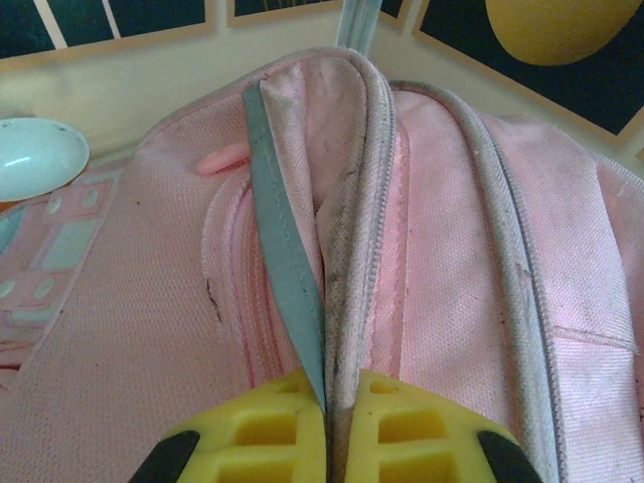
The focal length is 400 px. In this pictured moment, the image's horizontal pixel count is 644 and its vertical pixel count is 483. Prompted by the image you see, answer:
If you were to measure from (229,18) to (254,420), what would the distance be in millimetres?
535

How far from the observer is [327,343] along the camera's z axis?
0.268 ft

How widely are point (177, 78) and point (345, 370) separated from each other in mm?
507

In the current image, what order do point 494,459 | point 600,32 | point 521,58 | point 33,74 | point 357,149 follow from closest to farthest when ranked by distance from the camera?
point 494,459 < point 357,149 < point 33,74 < point 600,32 < point 521,58

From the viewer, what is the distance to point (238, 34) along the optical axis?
1.693ft

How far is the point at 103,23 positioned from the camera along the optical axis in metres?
0.395

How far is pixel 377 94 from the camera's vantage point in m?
0.114

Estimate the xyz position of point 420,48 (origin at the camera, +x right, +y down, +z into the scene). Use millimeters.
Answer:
(154, -300, 608)

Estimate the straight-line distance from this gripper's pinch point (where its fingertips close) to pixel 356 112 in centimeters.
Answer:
7.5

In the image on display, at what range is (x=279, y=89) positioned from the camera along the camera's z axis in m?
0.133

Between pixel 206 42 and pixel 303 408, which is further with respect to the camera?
pixel 206 42

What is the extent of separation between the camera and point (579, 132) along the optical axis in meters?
0.511

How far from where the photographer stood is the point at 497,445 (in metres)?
0.060

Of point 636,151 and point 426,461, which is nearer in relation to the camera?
point 426,461

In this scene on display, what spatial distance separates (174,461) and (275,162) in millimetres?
78

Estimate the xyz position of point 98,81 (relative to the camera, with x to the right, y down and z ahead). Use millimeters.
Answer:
(-238, -174, 423)

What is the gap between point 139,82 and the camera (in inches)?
17.98

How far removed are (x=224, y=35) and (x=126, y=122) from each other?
165 millimetres

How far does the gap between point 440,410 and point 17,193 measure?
43.6 centimetres

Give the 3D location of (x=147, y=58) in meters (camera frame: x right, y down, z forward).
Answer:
(-0.196, -0.210, 0.448)

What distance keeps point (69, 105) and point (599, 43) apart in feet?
1.960

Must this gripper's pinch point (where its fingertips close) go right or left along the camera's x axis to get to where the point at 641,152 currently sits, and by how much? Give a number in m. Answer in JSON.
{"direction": "right", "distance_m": 0.387}

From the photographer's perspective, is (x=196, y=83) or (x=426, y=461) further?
(x=196, y=83)

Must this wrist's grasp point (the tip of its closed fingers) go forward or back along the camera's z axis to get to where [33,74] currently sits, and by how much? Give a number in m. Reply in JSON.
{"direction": "forward", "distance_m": 0.284}

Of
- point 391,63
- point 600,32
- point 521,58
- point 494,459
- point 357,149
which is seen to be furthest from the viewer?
point 391,63

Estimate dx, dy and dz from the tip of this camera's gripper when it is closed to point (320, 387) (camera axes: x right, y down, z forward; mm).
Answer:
(-1, -5, -14)

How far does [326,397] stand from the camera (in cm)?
7.6
